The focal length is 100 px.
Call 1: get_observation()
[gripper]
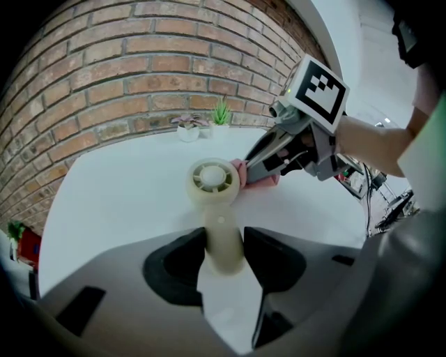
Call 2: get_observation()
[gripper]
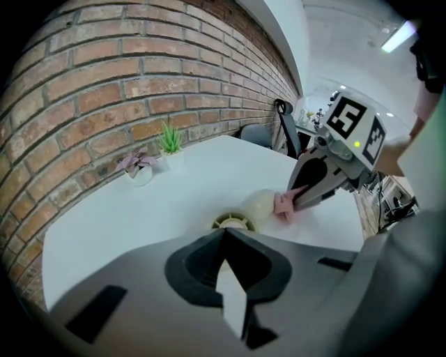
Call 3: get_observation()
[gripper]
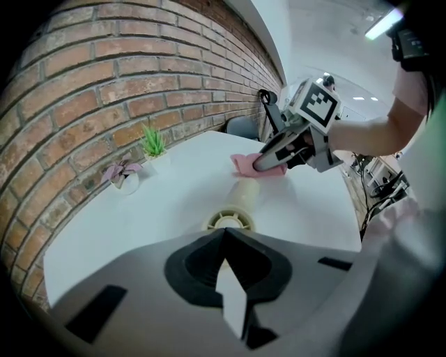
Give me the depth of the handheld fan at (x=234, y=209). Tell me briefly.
It's 0.141 m away.
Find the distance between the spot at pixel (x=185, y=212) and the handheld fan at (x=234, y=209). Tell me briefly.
~0.087 m
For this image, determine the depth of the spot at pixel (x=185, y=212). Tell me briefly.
I'd say 0.171 m.
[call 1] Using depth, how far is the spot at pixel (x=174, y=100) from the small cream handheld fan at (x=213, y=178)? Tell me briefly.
My estimate is 0.307 m.
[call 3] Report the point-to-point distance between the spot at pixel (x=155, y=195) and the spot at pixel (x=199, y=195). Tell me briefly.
About 0.094 m apart.
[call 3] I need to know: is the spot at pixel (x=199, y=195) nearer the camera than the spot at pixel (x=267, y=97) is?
Yep.
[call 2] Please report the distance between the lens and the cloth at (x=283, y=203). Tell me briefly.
Approximately 0.155 m.
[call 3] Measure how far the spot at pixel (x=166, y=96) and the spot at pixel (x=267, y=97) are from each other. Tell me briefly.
Estimated: 0.936 m.
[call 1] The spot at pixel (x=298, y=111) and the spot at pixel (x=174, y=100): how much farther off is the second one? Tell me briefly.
I'd say 0.165 m.
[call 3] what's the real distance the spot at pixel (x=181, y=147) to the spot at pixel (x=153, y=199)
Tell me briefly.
I get 0.217 m.
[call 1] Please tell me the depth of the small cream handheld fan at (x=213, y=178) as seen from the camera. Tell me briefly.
Around 0.122 m.
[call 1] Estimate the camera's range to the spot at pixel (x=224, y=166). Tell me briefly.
It's about 0.132 m away.
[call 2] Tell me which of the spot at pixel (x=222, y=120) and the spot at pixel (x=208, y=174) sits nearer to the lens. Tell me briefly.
The nearer one is the spot at pixel (x=208, y=174).
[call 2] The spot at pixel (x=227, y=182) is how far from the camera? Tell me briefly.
Depth: 0.237 m.
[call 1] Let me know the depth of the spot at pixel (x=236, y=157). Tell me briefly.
It's roughly 0.259 m from the lens.
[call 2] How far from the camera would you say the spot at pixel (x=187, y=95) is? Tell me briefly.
I'd say 0.282 m.
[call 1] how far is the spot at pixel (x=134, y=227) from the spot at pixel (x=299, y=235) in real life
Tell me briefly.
It comes to 0.236 m.
